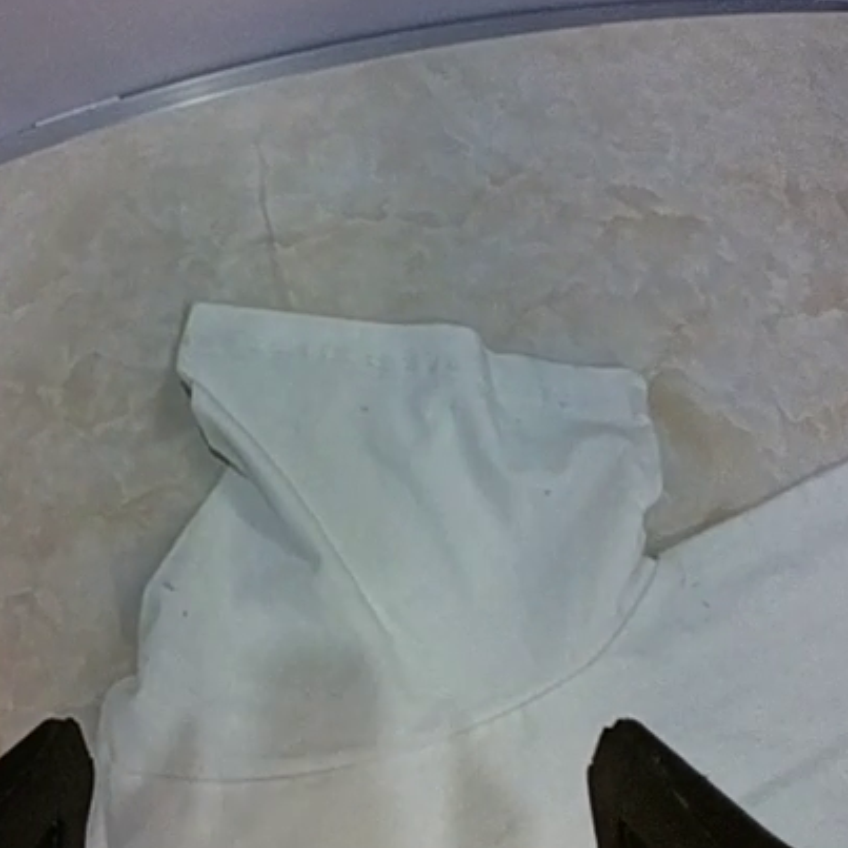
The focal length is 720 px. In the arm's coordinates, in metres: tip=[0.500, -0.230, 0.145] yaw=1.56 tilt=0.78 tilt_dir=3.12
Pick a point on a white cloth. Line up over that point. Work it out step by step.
White cloth: at (388, 661)
Going straight down, the gripper lands at: (332, 698)
Offset right in the picture ~ 0.019 m
Offset up in the picture ~ 0.012 m
Picture right, in the arm's axes = (cos(yaw), sin(yaw)) = (cos(1.56), sin(1.56)) = (0.011, 1.000)
Picture up, in the arm's axes = (-sin(yaw), cos(yaw)) = (-1.000, 0.011)
Move = offset right * picture right + offset up * picture up = 0.019 * (0.011, 1.000) + 0.012 * (-1.000, 0.011) = (-0.012, 0.019) m
New position = tip + move = (0.500, -0.230) + (-0.012, 0.019) = (0.488, -0.211) m
Distance to move = sqrt((-0.012)**2 + 0.019**2) = 0.022 m
Lined up already (within 0.02 m)? 0.022 >= 0.02, so no
